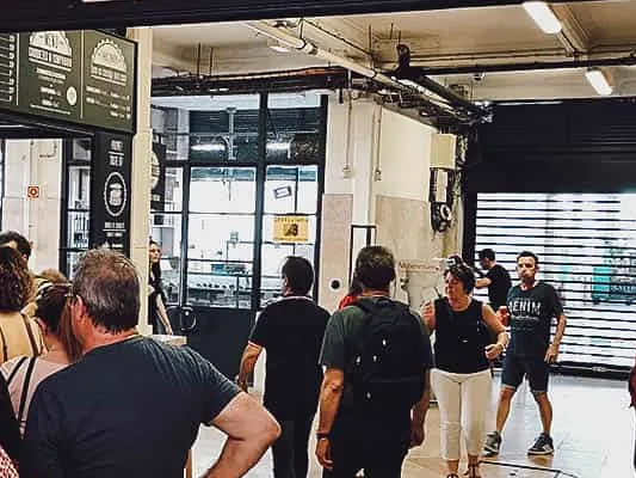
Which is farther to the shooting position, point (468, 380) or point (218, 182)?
point (218, 182)

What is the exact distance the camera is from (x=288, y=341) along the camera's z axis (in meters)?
6.14

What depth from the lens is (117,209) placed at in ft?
23.7

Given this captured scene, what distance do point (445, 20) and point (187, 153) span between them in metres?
3.73

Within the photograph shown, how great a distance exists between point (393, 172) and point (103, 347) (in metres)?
10.1

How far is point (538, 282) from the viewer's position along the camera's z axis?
30.6 ft

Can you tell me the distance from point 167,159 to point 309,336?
7.55 meters

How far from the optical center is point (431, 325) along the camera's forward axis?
324 inches

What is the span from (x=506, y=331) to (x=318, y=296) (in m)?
3.76

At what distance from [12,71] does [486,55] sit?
23.2 feet

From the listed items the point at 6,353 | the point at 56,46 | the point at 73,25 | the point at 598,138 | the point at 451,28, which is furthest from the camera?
the point at 598,138

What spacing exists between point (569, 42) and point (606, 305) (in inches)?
190

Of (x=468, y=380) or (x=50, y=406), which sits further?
(x=468, y=380)

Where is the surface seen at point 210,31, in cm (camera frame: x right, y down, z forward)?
(-113, -216, 1125)

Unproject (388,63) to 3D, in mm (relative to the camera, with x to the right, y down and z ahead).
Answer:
(743, -1903, 12064)

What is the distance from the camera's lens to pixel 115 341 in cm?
260

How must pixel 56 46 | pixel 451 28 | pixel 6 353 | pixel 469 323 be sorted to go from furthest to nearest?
pixel 451 28 > pixel 469 323 > pixel 56 46 > pixel 6 353

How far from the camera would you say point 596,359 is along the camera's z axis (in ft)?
48.3

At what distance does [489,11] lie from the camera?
10.2m

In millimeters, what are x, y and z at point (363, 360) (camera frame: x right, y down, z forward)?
(202, 557, 4998)

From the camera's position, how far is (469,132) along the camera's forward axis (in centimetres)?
1476

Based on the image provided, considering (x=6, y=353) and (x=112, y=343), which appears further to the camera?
(x=6, y=353)

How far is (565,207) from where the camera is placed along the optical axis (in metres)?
14.7
